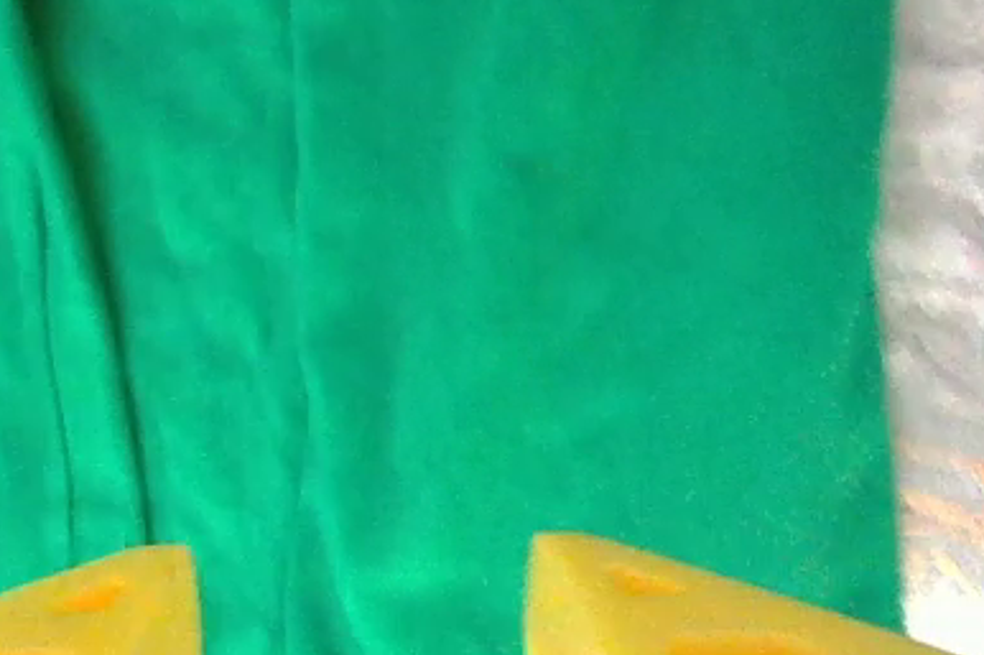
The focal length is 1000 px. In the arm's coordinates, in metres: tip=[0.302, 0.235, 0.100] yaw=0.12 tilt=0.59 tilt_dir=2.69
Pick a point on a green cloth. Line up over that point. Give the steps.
Green cloth: at (330, 19)
Where the gripper would land: (603, 362)
Gap right in the picture ≈ -0.050 m
Gap up in the picture ≈ 0.057 m
Picture right, in the arm's axes = (cos(yaw), sin(yaw)) = (cos(0.12), sin(0.12)) = (0.993, 0.120)
Picture up, in the arm's axes = (-sin(yaw), cos(yaw)) = (-0.120, 0.993)
Move = gap right × picture right + gap up × picture up = -0.050 × (0.993, 0.120) + 0.057 × (-0.120, 0.993) = (-0.056, 0.051) m
Goal = tip + move = (0.302, 0.235) + (-0.056, 0.051) = (0.246, 0.286) m
Distance to move = √((-0.056)² + 0.051²) = 0.076 m
Lined up before the move (within 0.02 m)? 0.076 ≥ 0.02, so no
